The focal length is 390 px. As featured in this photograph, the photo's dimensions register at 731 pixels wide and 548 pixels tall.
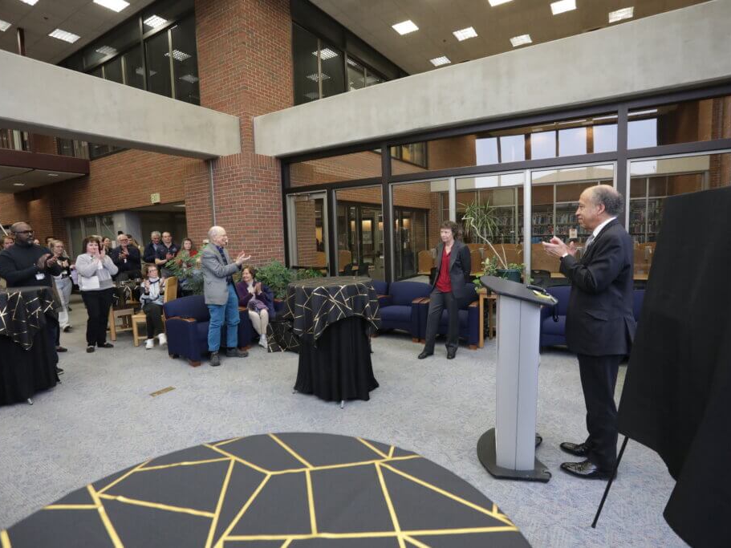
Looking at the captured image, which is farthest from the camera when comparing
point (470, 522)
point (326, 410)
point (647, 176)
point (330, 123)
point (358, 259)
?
point (358, 259)

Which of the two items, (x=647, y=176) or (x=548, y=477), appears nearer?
(x=548, y=477)

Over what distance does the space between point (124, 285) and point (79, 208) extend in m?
6.74

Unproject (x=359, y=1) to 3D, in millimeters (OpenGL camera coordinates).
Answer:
(-132, 5821, -8418)

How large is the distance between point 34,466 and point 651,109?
7.14 meters

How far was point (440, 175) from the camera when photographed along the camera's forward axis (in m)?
6.15

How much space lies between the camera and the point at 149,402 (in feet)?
13.2

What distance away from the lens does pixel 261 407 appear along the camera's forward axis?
3.78 metres

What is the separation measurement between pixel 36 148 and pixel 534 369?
1556cm

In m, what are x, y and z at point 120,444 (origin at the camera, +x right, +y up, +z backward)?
(-1.95, -1.37, -3.20)

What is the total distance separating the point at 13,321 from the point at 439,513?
15.3ft

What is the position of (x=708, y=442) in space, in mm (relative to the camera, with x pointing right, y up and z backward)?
(852, -419, -962)

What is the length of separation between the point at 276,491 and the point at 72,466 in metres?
2.75

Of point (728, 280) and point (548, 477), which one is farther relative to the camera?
point (548, 477)

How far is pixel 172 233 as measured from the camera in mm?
13356

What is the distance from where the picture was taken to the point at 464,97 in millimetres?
5595

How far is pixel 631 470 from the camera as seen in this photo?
8.63 feet

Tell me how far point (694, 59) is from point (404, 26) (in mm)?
6827

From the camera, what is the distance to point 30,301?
405 cm

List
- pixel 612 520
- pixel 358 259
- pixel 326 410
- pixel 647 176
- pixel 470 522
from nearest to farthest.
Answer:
1. pixel 470 522
2. pixel 612 520
3. pixel 326 410
4. pixel 647 176
5. pixel 358 259

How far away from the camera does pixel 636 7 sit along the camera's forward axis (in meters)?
8.43

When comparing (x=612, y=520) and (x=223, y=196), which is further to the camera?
(x=223, y=196)

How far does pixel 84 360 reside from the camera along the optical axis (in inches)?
216
